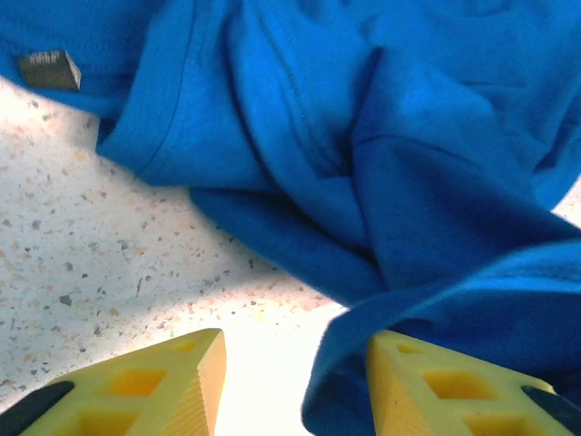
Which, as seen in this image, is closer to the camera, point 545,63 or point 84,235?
point 84,235

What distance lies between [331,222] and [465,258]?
2.08 inches

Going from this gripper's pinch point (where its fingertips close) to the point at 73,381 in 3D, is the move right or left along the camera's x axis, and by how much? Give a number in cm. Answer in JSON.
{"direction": "left", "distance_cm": 4.1}

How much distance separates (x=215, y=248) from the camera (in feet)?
0.506

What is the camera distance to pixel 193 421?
0.227 ft

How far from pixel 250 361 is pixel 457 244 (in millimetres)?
99

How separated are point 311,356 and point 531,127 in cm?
24.2

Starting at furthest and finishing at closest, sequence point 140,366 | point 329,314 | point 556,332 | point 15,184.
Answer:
point 329,314
point 15,184
point 556,332
point 140,366

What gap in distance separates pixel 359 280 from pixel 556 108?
25.5cm

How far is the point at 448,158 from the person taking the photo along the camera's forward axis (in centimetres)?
14.3

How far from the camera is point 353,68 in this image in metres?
0.173

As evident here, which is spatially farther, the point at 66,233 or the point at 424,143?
the point at 424,143

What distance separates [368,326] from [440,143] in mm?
100

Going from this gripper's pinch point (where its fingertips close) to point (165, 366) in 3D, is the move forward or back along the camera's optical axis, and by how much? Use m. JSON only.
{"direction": "back", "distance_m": 0.023}

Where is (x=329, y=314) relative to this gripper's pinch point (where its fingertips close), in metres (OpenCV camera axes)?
(0.019, 0.015, 0.085)

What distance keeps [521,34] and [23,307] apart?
1.160 ft

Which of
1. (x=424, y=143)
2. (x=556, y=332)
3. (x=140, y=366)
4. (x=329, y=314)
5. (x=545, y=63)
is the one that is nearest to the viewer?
(x=140, y=366)

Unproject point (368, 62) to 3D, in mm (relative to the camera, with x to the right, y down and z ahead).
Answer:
(39, -78, 177)

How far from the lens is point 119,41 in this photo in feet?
0.432

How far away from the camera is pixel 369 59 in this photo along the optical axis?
0.585ft

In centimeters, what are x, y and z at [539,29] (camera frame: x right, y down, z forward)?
(20.5, -15.5, 28.8)

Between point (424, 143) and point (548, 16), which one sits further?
point (548, 16)

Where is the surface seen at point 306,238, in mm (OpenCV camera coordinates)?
(7, 9, 152)

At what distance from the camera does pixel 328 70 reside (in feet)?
0.544

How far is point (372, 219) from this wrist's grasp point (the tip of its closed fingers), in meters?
0.068

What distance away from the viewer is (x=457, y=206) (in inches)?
5.42

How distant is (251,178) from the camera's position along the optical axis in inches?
5.70
